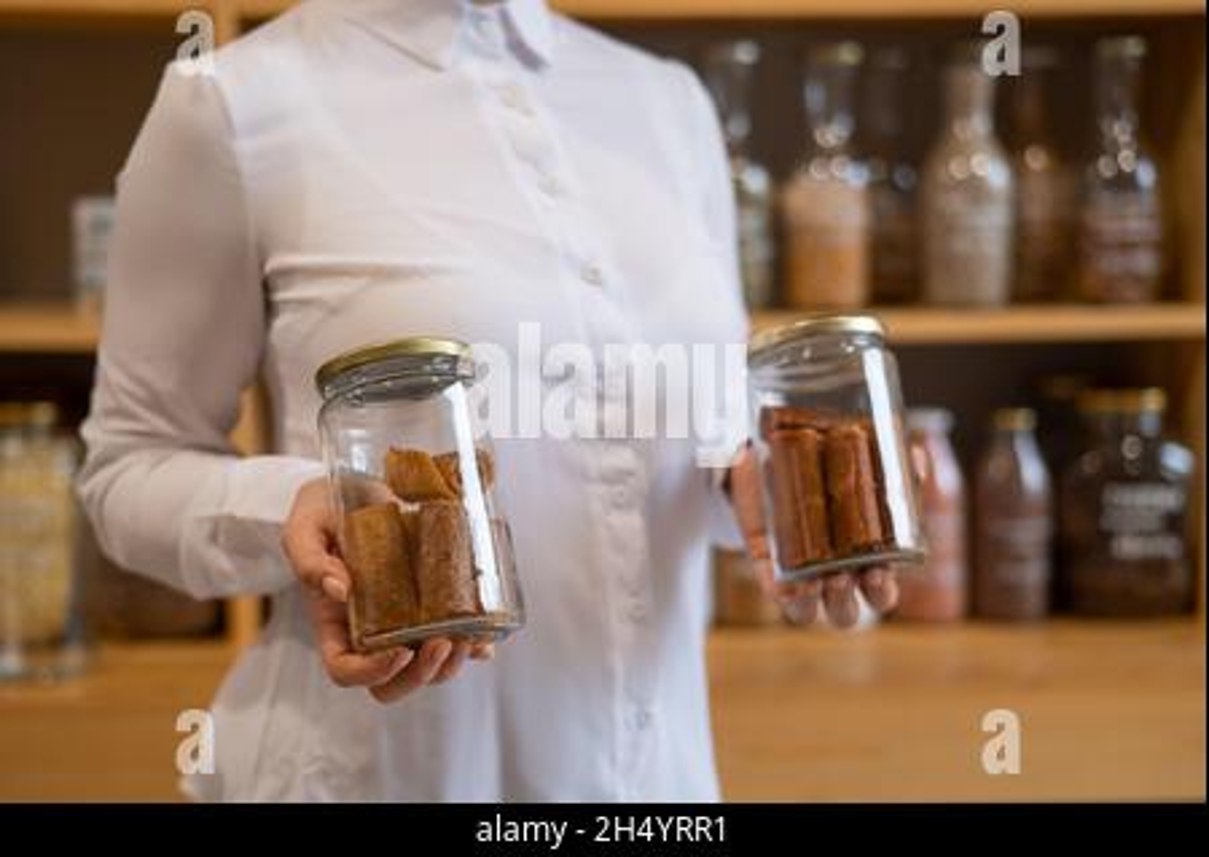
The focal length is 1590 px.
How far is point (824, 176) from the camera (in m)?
1.23
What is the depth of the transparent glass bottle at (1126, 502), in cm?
126.7
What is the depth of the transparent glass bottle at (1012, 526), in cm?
127.5
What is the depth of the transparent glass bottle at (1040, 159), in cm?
127.0
